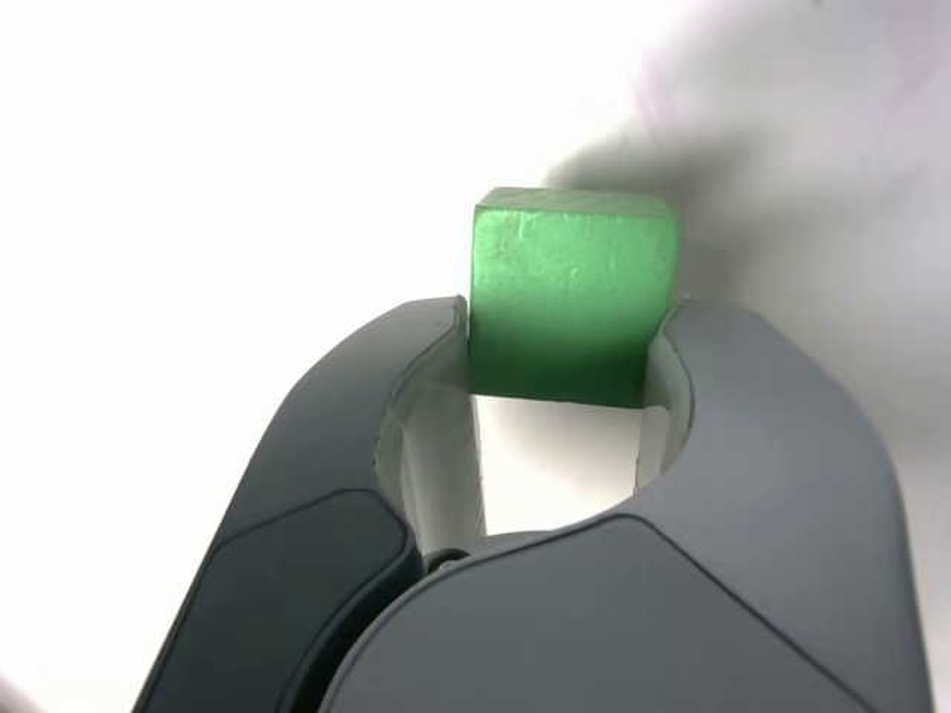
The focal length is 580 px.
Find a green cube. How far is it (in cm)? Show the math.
Position in the image: (572, 266)
Edge pixels: (471, 287), (668, 304)
Apparent size = √((668 − 471)² + (304 − 287)²) = 198 px
True size ≈ 3.6 cm
Distance from the camera = focal length × true size / apparent size = 580 × 3.6 / 198 = 10.5 cm
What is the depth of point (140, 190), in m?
0.22
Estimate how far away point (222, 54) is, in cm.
18.7
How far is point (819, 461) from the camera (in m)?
0.07
